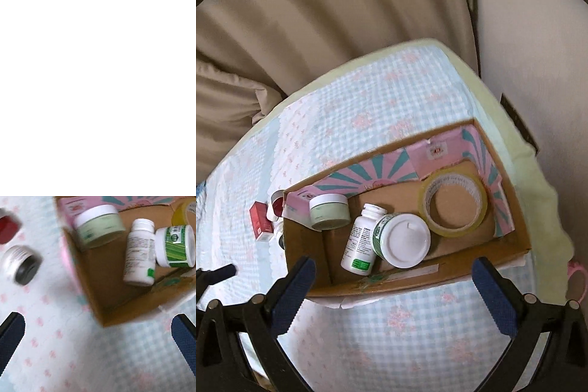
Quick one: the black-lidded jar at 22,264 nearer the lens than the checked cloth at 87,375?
Yep
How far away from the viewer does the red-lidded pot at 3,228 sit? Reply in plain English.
It's roughly 268 millimetres from the lens.
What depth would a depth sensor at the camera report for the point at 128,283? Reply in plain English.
Roughly 273 millimetres.
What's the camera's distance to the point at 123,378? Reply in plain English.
305 millimetres from the camera.
